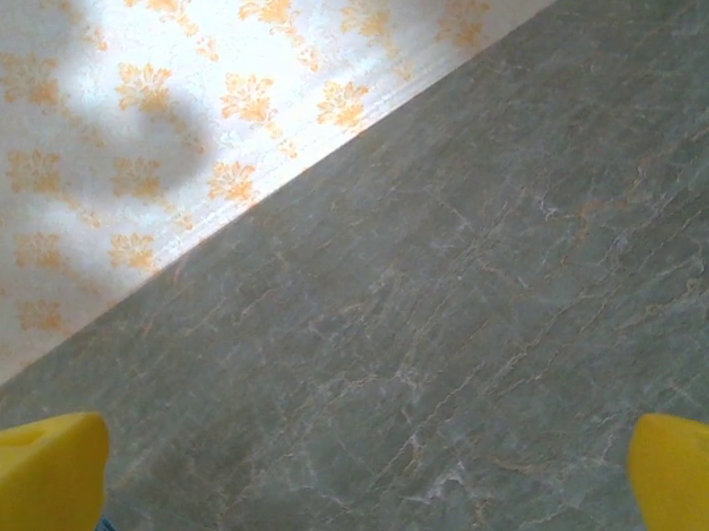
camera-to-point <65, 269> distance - 58.1 cm
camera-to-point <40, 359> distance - 62.5 cm
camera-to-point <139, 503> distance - 37.7 cm
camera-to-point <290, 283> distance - 44.1 cm
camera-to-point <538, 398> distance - 26.3 cm
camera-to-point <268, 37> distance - 47.1 cm
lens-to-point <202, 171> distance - 54.0 cm
